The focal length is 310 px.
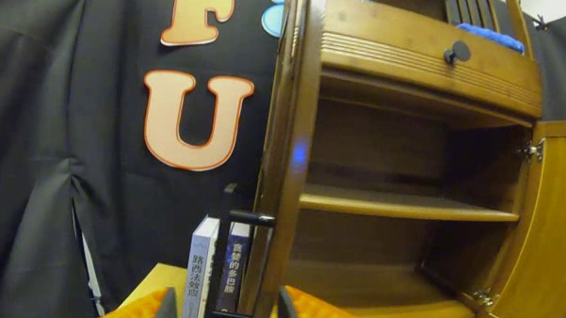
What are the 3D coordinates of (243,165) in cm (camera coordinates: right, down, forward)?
(-11.4, 2.1, 87.0)

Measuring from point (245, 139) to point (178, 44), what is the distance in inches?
15.31

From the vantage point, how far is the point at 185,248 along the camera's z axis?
0.90 meters

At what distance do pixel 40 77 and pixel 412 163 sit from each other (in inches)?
42.32

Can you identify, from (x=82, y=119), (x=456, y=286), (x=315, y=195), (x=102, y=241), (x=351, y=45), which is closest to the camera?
(x=351, y=45)

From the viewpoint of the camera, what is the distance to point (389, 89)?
0.47m

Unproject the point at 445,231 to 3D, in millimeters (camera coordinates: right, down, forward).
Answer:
(494, 247, 785)

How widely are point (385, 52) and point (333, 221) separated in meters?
0.55

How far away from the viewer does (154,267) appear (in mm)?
903

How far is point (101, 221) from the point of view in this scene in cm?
84.6

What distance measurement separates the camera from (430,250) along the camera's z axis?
83.8 cm

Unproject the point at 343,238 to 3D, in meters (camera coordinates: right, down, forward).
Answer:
(0.180, 0.259, 0.834)

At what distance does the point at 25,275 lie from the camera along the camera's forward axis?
1.756 feet

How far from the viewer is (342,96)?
2.214 feet

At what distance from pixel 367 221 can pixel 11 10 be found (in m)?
1.14

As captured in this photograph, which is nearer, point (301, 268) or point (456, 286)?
point (456, 286)

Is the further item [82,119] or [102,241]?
[102,241]

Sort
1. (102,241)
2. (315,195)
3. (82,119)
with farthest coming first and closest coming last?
(102,241) → (82,119) → (315,195)

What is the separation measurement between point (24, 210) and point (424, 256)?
3.896ft

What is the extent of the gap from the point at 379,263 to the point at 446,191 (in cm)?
31.8

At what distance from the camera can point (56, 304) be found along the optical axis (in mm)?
624

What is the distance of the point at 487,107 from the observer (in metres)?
0.47
